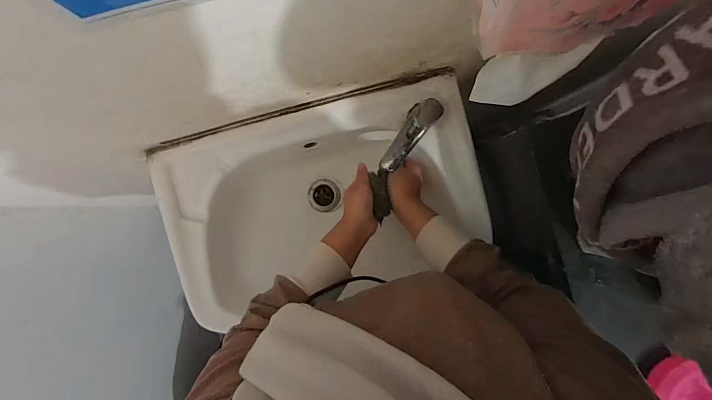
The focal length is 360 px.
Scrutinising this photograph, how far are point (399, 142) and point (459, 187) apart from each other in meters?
0.126

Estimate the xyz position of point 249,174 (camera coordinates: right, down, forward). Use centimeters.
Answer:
(-19.1, -4.5, 64.0)

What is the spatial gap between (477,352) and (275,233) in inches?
18.62

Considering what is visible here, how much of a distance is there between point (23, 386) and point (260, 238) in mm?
475

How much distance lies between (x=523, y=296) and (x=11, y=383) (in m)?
0.821

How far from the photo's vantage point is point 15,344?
2.072 feet

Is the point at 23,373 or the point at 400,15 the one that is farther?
the point at 23,373

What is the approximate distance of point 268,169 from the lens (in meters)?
0.660

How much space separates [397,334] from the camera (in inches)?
13.95

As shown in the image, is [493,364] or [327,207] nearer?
[493,364]

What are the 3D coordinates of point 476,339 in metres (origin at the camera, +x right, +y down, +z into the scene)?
(0.103, 0.119, 0.303)

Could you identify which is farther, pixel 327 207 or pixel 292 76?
pixel 327 207

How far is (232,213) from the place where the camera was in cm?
63.2

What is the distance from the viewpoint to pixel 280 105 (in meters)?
0.524

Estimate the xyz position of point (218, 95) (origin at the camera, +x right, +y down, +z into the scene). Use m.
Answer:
(-0.165, -0.126, 0.429)

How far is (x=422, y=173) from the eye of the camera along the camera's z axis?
0.599m

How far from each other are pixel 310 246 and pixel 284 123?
0.247m

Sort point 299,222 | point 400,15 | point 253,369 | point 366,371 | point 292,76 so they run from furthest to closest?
1. point 299,222
2. point 292,76
3. point 400,15
4. point 253,369
5. point 366,371

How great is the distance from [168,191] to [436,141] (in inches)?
17.38

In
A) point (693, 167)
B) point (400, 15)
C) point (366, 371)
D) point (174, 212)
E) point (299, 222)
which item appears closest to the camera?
point (693, 167)

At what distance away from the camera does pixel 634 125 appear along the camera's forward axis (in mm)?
197

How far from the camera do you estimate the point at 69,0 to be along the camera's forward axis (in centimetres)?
22.9

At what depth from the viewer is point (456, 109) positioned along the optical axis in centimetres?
56.5
